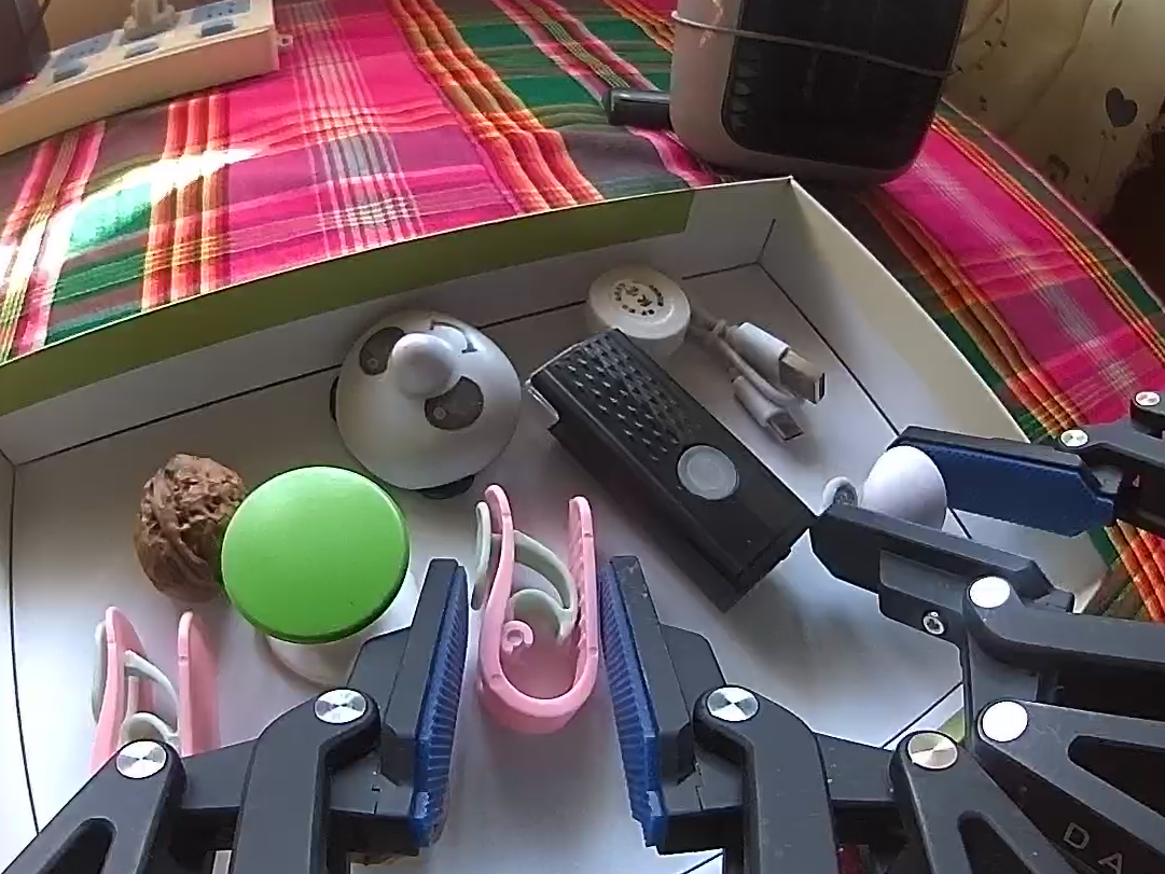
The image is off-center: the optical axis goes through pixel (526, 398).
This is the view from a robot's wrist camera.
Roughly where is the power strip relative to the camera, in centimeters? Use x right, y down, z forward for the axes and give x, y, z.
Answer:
[-15.1, -17.6, 25.9]
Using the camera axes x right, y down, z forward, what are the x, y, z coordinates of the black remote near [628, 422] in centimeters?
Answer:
[2.0, 0.3, 13.8]
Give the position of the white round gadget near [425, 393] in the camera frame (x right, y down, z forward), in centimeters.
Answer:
[-2.2, -0.3, 14.0]
